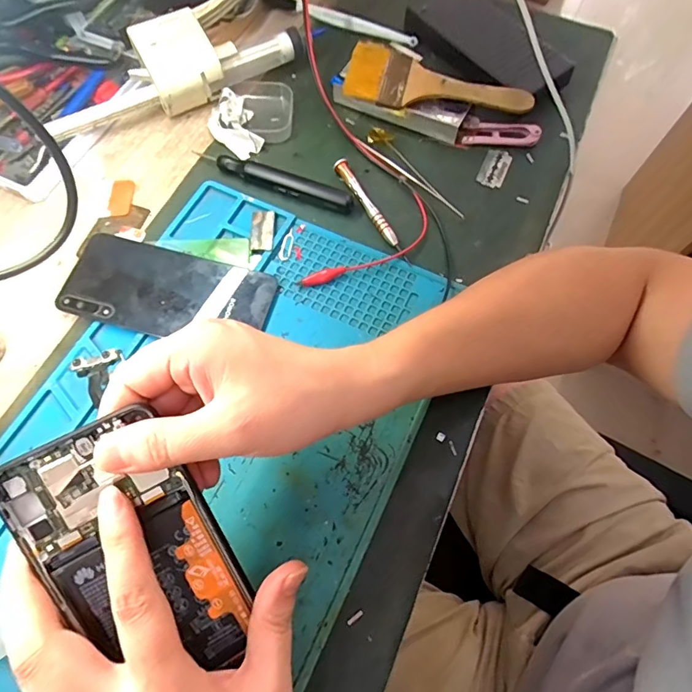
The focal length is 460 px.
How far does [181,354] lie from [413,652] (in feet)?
1.378

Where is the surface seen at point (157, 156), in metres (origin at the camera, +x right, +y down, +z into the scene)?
(-0.173, -0.173, 0.417)

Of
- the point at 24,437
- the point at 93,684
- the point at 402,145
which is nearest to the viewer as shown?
the point at 93,684

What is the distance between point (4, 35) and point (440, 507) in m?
0.540

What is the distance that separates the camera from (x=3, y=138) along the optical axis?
399mm

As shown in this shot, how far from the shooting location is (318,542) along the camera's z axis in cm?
28.7

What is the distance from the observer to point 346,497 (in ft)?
0.975

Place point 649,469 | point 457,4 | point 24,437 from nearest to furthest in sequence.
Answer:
1. point 24,437
2. point 457,4
3. point 649,469

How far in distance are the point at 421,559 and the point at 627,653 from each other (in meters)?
0.176

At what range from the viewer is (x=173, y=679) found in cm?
18.9

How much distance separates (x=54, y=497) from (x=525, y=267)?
28.3 cm

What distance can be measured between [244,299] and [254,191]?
10.9cm

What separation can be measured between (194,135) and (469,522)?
21.96 inches

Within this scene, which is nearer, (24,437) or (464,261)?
(24,437)

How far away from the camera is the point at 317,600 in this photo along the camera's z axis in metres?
0.274

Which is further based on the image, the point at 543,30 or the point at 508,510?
the point at 508,510

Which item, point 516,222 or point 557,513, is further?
point 557,513

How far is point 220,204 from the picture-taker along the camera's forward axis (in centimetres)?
38.6

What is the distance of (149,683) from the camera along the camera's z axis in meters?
0.184

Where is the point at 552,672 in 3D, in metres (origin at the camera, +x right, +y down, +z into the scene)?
(0.168, 0.265, 0.370)

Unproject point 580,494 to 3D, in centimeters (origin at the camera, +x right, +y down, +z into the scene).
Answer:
(26.3, 16.7, 51.2)

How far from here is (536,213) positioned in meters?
0.390

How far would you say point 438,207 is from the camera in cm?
38.7
